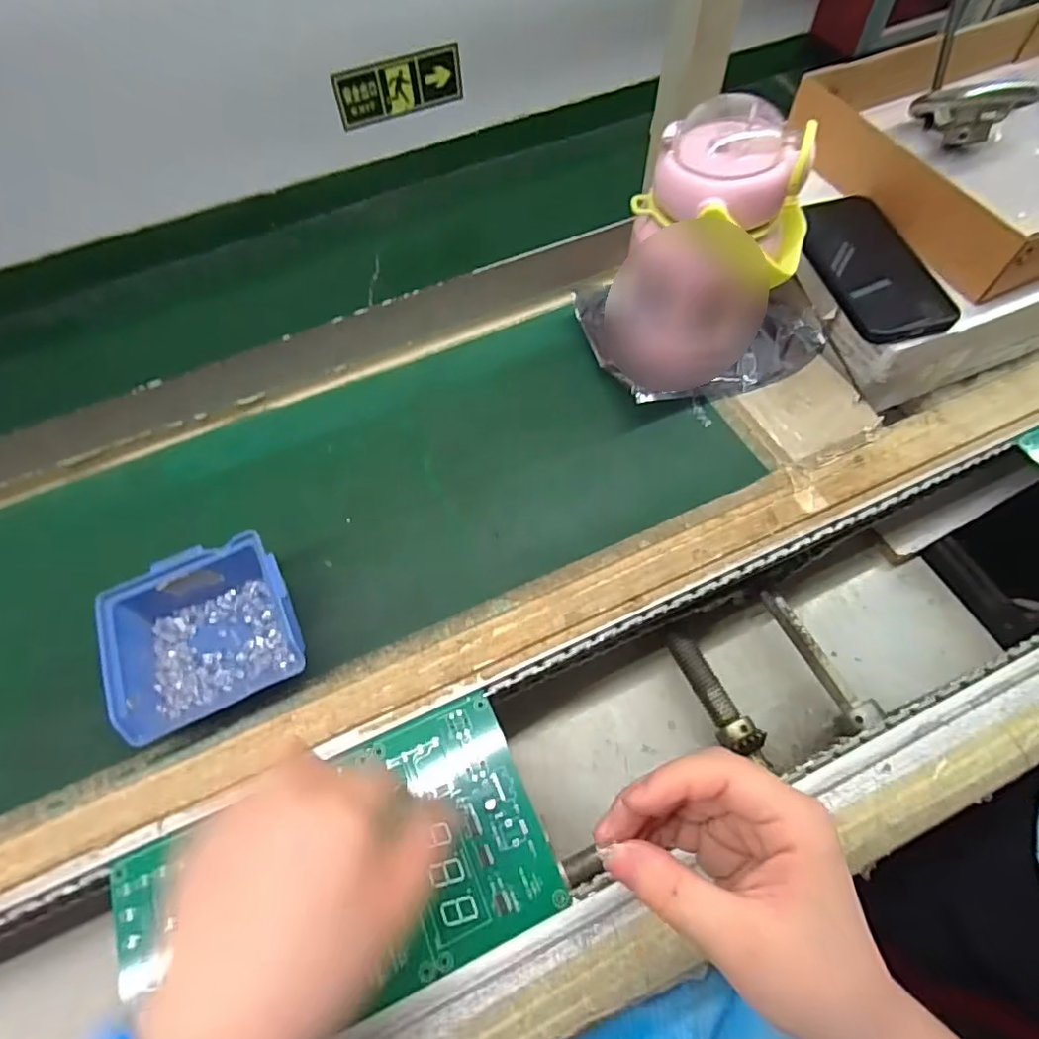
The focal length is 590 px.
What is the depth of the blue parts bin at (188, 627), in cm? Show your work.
Opposite edges: (100, 676), (287, 587)
Actual size: about 12.8 cm
Size in the image = sqrt((287 - 100)^2 + (676 - 587)^2) = 207 px
Depth = focal length * actual size / size in the image = 590 * 12.8 / 207 = 36.5 cm
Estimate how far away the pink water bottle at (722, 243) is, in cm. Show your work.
Opposite edges: (751, 94), (672, 393)
Actual size: about 21.9 cm
Size in the image = sqrt((751 - 672)^2 + (393 - 94)^2) = 309 px
Depth = focal length * actual size / size in the image = 590 * 21.9 / 309 = 41.8 cm
